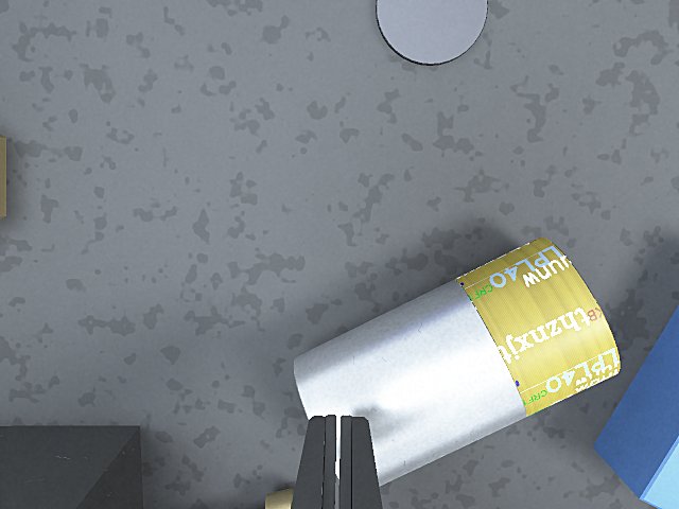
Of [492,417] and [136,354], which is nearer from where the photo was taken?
[492,417]

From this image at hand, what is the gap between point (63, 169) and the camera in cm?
15.1

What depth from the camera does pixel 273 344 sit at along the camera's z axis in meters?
0.156

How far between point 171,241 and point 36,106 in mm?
44

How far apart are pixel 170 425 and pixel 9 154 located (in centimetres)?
7.6

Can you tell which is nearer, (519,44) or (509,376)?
(509,376)

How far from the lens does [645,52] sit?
0.147 metres

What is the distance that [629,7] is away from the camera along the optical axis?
14.6 cm

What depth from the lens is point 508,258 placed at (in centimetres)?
13.5

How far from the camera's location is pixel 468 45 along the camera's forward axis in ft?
0.476

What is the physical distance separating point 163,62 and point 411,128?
0.195ft

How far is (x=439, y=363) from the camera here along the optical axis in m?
0.125

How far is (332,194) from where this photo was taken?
15.2 centimetres

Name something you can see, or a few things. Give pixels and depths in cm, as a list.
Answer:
- coin (431, 28): 14.5 cm
- battery (463, 358): 12.4 cm

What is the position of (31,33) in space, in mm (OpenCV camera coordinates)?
(-71, -51, 147)

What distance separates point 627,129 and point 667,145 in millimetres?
10

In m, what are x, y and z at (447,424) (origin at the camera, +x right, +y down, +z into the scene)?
(0.021, 0.034, 0.126)
